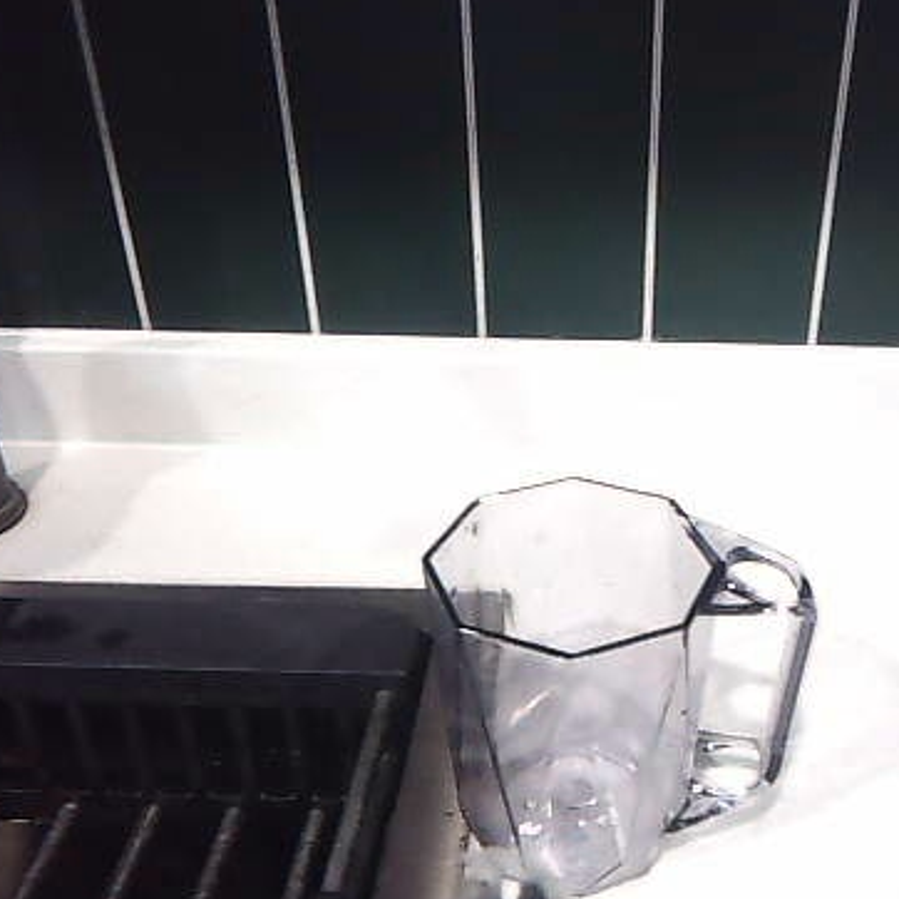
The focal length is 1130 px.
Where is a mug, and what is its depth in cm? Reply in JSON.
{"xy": [624, 674], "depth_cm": 28.3}
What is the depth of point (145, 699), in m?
0.41
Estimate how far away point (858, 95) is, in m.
0.47
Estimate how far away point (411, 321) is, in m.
0.52
